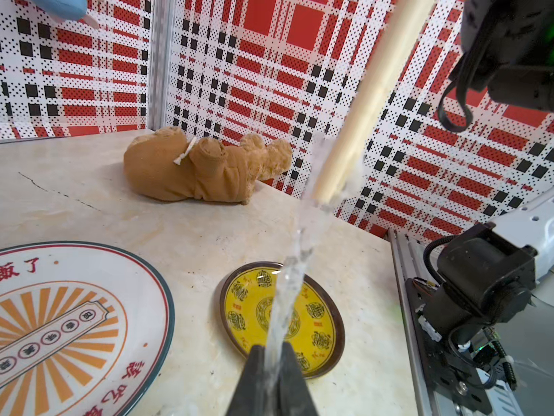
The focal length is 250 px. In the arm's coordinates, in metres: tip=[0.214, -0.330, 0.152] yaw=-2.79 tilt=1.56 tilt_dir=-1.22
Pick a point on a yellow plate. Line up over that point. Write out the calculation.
Yellow plate: pixel (314, 336)
Where the gripper would land: (269, 356)
Gap right in the picture ≈ 0.095 m
Gap up in the picture ≈ 0.134 m
Picture right, in the arm's axes = (cos(yaw), sin(yaw)) = (cos(-2.79), sin(-2.79)) = (-0.939, -0.344)
Picture up, in the arm's axes = (-sin(yaw), cos(yaw)) = (0.344, -0.939)
Move = gap right × picture right + gap up × picture up = 0.095 × (-0.939, -0.344) + 0.134 × (0.344, -0.939) = (-0.043, -0.159) m
Goal = tip + move = (0.214, -0.330) + (-0.043, -0.159) = (0.171, -0.489) m
Distance to move = √((-0.043)² + (-0.159)²) = 0.165 m
Lined up already (within 0.02 m)? 0.165 ≥ 0.02, so no
